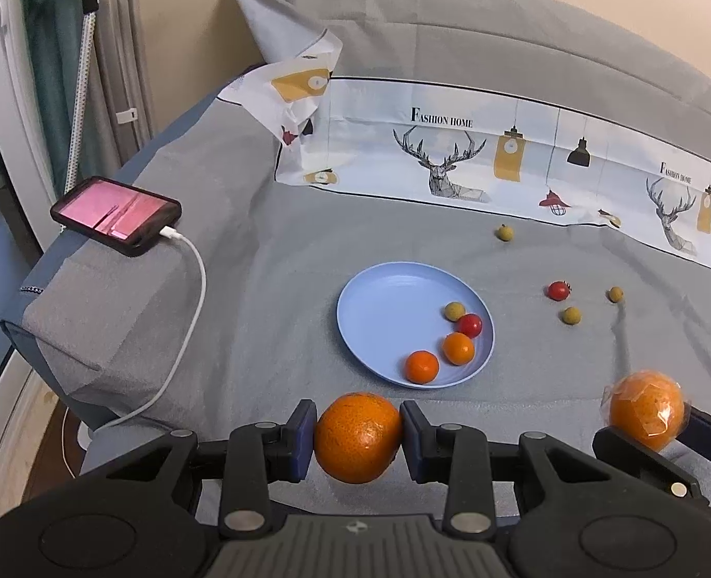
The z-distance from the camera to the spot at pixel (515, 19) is 0.57 m.
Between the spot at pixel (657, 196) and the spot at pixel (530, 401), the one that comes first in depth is the spot at pixel (530, 401).
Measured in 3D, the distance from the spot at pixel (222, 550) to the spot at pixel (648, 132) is 0.99 m.
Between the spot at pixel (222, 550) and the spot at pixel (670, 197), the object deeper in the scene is the spot at pixel (670, 197).
